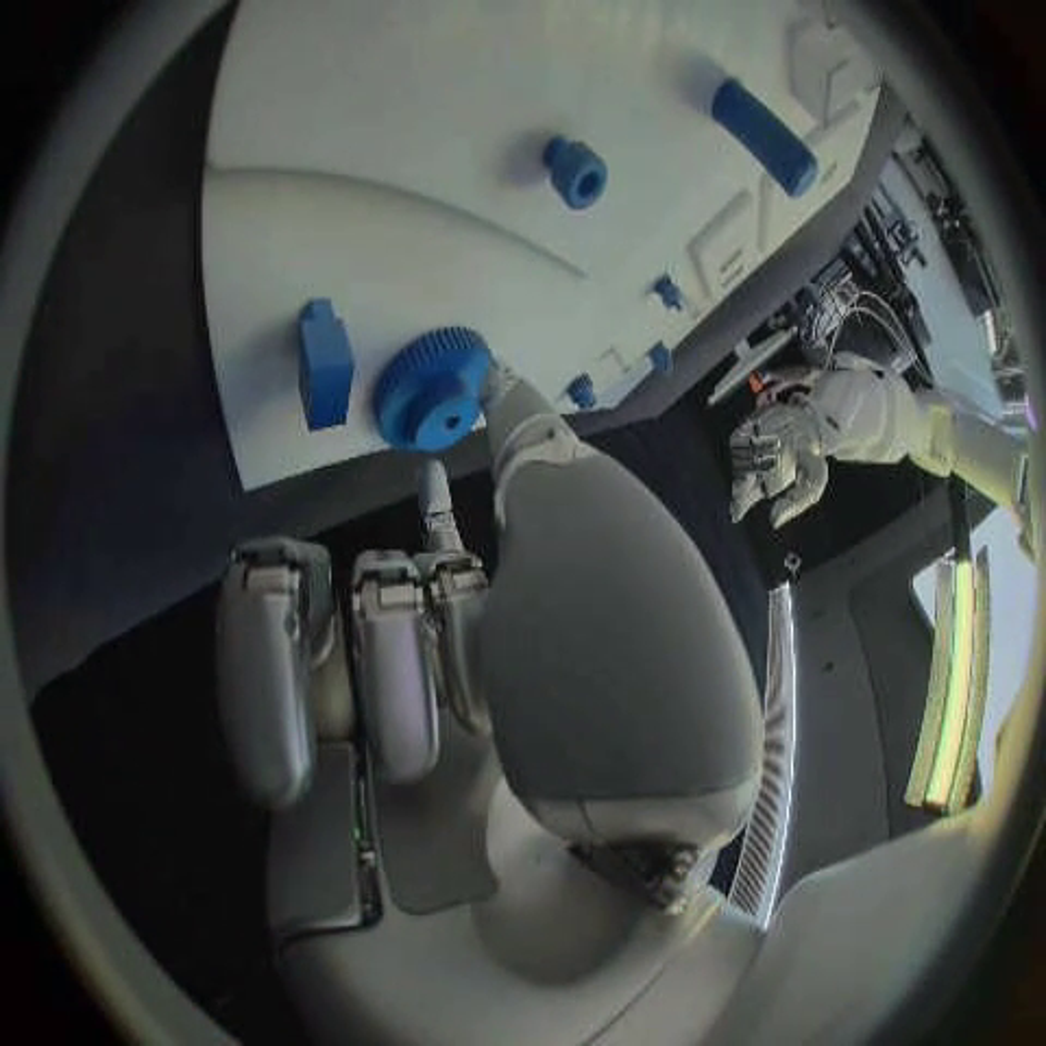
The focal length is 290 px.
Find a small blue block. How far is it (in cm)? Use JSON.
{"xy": [325, 362], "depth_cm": 6.4}
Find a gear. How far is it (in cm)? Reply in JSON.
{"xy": [434, 391], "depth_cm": 11.6}
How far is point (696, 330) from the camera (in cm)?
28.8
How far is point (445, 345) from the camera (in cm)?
10.9
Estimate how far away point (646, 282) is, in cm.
15.6
